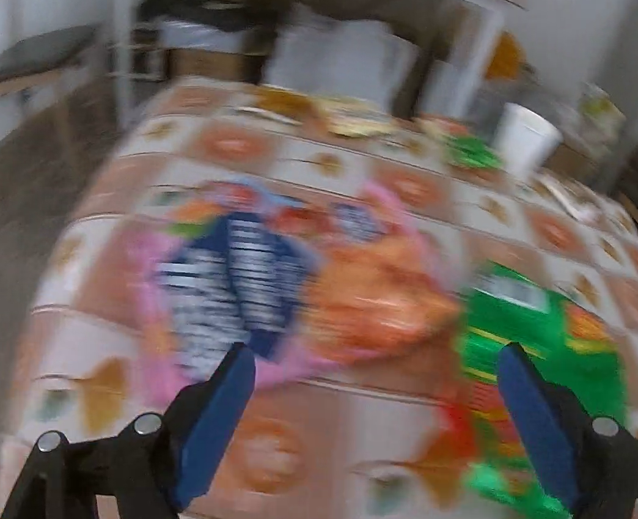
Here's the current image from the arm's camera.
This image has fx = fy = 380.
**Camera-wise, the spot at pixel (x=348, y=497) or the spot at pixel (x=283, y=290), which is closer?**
the spot at pixel (x=348, y=497)

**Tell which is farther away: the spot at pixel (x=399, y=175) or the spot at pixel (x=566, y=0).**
the spot at pixel (x=566, y=0)

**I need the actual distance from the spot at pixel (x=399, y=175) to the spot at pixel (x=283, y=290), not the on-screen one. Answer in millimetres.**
232 millimetres

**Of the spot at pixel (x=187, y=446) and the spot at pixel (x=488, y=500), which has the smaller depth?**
the spot at pixel (x=187, y=446)

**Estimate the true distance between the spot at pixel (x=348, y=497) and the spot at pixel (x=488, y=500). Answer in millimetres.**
90 millimetres

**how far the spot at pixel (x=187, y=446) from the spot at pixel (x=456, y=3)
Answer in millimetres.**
1679 millimetres

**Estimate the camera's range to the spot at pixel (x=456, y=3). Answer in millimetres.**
1210 millimetres

